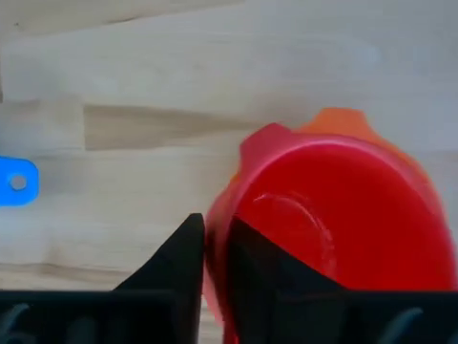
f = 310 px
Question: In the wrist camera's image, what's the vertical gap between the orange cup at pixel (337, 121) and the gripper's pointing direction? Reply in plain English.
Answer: The orange cup at pixel (337, 121) is 2.5 cm up.

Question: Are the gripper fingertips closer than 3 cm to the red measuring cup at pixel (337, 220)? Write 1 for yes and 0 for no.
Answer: 0

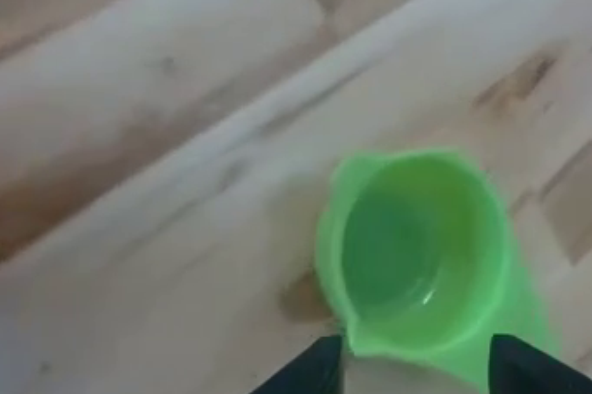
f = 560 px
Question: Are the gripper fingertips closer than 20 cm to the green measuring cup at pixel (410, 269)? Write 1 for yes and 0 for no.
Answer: 1

